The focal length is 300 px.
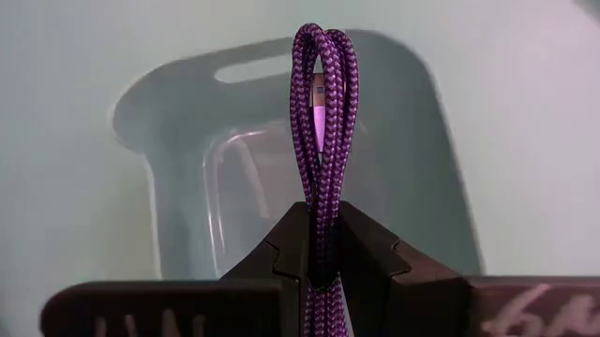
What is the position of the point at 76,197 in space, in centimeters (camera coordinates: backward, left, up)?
(-20.1, 14.7, -2.1)

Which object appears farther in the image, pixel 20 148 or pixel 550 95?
pixel 20 148

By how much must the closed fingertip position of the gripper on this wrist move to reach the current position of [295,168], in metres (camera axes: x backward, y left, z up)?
(-0.082, 0.012, 0.017)

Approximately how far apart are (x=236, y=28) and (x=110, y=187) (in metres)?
0.135

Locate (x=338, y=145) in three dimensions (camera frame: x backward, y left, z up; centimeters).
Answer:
(-9.5, -1.3, 0.6)

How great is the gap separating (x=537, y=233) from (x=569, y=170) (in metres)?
0.043

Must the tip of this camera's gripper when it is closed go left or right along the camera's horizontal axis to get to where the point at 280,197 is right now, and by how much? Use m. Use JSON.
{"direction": "left", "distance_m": 0.022}

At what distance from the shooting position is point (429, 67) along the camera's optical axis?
19.3 cm

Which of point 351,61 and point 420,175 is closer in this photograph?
point 351,61

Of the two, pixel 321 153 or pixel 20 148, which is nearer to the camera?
pixel 321 153

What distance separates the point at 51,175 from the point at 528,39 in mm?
324

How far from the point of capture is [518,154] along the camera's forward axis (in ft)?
0.604

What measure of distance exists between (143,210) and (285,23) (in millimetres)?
154

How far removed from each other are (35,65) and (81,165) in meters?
0.081

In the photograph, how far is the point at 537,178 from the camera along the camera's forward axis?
0.597 feet

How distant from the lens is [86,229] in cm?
19.8

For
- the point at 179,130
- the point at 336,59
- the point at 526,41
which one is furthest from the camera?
the point at 526,41

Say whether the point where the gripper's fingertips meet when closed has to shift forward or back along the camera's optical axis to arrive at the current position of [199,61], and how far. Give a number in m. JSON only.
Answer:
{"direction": "forward", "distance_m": 0.025}

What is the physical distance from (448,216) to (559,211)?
6.6cm

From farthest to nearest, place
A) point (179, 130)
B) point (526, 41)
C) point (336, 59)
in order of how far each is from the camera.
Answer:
point (526, 41)
point (179, 130)
point (336, 59)

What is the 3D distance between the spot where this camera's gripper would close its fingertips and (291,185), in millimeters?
83

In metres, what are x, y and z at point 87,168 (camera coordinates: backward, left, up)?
(-0.202, 0.141, -0.002)

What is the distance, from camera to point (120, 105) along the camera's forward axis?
0.428ft

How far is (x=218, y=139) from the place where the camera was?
194 millimetres

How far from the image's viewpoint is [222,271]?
0.611 ft

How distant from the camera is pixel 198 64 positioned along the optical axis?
5.29 inches

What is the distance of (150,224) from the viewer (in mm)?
196
